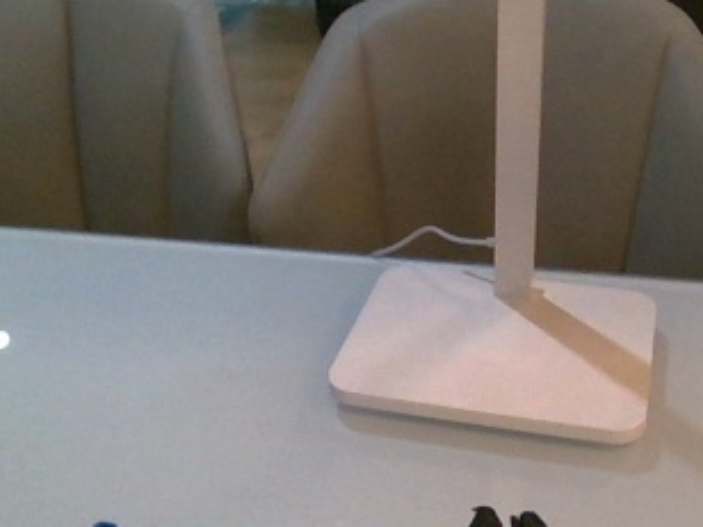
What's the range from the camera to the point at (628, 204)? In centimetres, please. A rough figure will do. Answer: 88 cm.
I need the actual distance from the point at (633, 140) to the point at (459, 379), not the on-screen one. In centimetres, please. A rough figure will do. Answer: 38 cm.
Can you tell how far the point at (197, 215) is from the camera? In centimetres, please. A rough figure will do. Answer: 95 cm.
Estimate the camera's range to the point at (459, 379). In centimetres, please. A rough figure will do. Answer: 61 cm.
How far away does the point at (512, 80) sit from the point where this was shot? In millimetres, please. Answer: 566 mm.
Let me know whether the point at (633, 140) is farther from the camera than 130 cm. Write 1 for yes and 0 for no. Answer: 0
